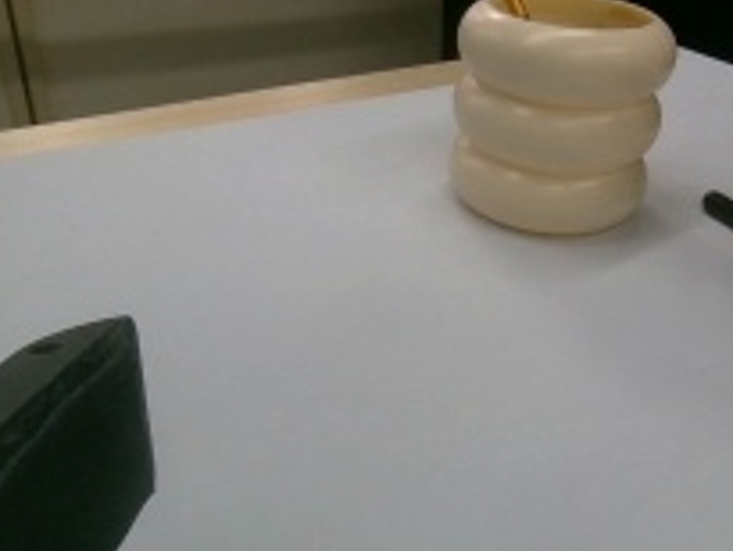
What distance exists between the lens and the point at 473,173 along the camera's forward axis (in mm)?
372

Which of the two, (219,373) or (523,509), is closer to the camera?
(523,509)

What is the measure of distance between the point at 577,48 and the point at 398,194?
0.123m

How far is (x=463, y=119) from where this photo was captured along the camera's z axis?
36.6 cm

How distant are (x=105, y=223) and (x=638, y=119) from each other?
250mm

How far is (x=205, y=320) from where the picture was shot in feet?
1.007

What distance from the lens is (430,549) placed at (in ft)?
0.702

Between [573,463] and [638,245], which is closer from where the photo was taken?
[573,463]

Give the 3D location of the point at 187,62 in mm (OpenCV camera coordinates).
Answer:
(-361, -436, 1632)

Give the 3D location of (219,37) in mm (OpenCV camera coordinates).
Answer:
(-298, -491, 1640)

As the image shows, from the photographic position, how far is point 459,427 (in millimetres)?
256

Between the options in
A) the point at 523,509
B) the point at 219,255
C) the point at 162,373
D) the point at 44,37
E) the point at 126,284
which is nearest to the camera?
the point at 523,509

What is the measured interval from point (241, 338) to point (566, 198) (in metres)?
0.163

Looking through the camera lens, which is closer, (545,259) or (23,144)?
(545,259)

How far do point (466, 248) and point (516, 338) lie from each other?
72 mm

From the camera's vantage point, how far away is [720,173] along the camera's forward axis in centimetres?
44.7

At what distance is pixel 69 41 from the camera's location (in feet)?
4.930

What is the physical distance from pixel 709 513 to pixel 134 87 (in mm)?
1552

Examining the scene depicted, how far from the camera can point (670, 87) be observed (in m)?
0.589

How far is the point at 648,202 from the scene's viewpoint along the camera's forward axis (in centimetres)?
41.2

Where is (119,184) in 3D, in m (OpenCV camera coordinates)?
(-0.124, -0.046, 0.405)

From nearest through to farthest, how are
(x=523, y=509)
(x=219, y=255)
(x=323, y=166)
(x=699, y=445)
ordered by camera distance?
(x=523, y=509) → (x=699, y=445) → (x=219, y=255) → (x=323, y=166)

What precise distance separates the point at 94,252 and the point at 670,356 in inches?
9.65
